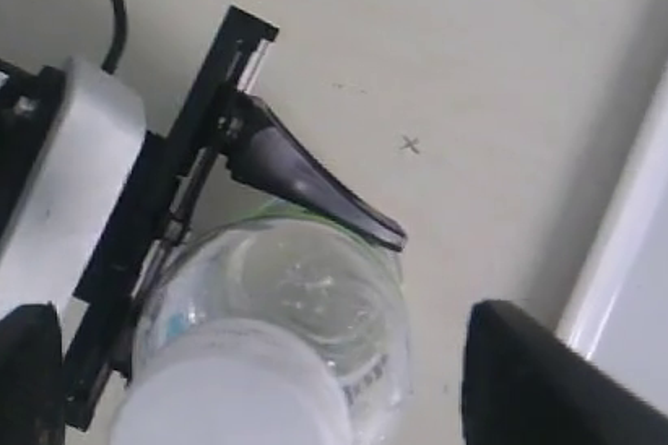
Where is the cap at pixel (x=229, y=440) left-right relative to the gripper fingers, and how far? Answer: left: 0.006 meters
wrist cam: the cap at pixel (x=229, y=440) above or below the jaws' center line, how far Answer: down: 0.015 meters
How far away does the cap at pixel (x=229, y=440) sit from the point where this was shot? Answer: 0.126 meters
